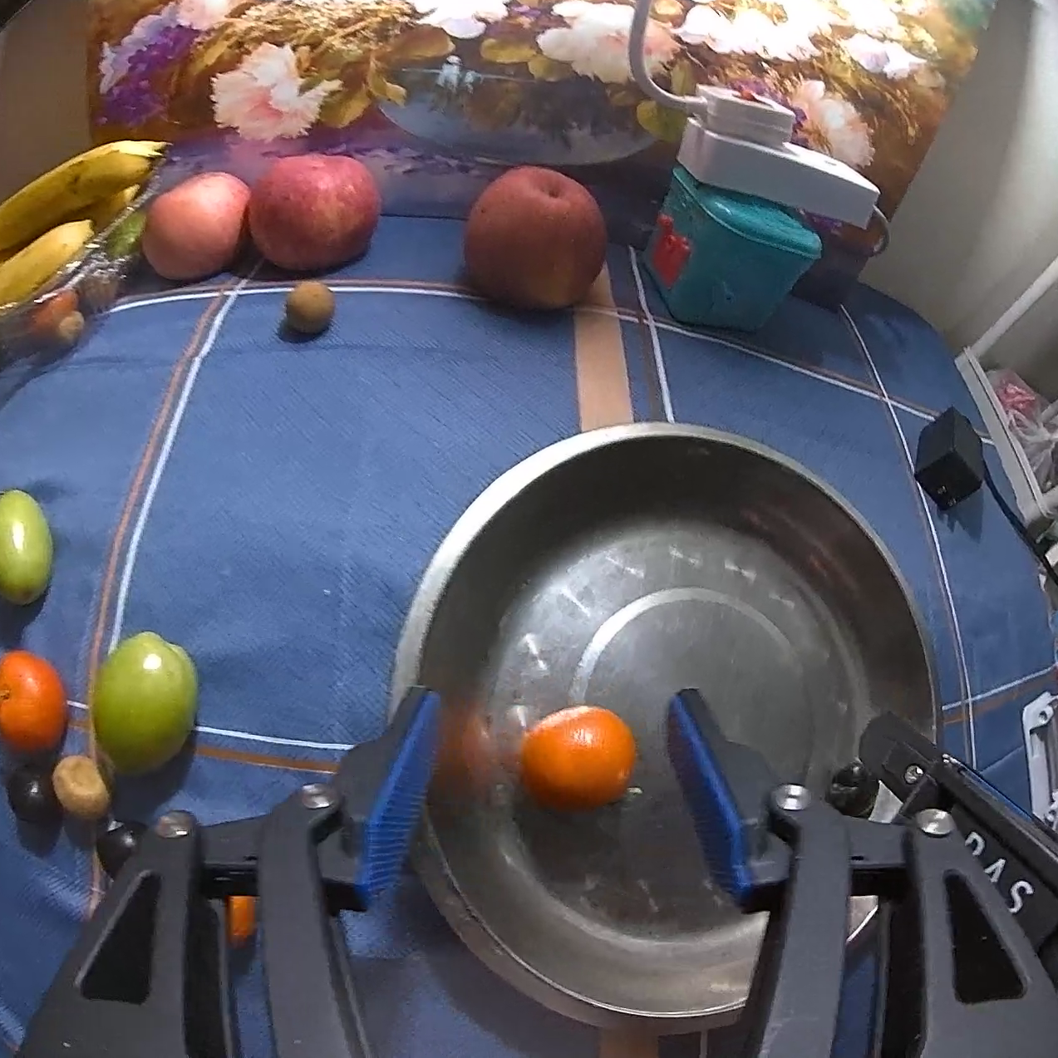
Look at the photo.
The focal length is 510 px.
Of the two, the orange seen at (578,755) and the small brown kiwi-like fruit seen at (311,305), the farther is the small brown kiwi-like fruit.
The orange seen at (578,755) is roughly 3.6 cm across.
